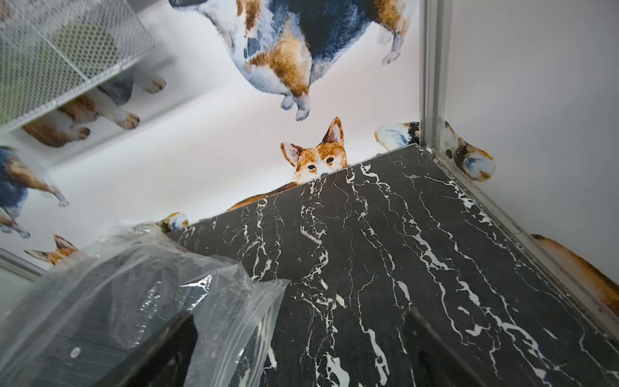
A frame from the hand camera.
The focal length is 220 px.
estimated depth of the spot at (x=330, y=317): 30 cm
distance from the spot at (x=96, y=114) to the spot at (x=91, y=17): 20 cm
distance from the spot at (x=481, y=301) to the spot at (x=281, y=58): 45 cm
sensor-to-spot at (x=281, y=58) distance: 39 cm
